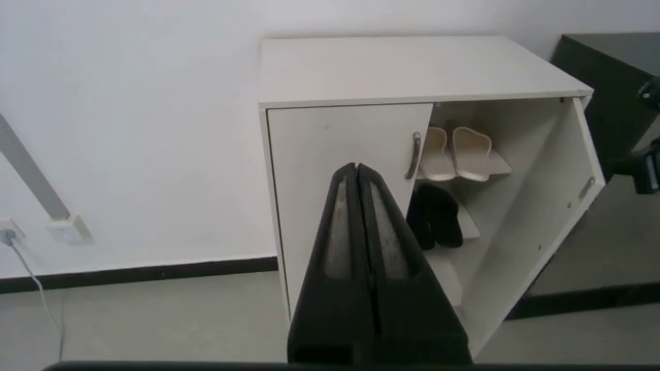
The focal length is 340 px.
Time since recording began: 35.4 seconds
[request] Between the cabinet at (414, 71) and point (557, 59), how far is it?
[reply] ~46.6 cm
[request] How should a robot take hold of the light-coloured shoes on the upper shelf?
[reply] Grip one shoe gently by its edge and draw it out through the open side without bumping the door.
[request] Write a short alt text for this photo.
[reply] Robot gripper facing a half-open white shoe cabinet
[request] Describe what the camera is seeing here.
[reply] A white cabinet stands against a pale wall, with its left door closed and its right door open to show footwear on the shelves. A dark gripper reaches into the view from the bottom centre. On the left, a cable is plugged in low on the wall, and a dark object is partly visible on the right.
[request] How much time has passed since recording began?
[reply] 35.4 seconds have passed since recording began.
